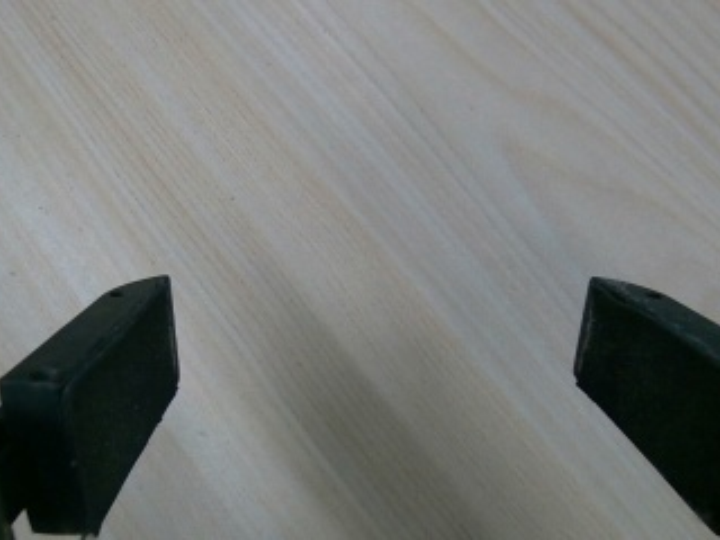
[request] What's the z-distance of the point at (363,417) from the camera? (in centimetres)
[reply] 14.0
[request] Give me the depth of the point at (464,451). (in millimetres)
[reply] 139
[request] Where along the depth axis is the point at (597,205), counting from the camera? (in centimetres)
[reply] 15.5
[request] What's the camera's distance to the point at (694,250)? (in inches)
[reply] 6.0
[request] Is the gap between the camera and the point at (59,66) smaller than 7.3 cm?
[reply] no
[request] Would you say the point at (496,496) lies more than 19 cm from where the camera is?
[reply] no
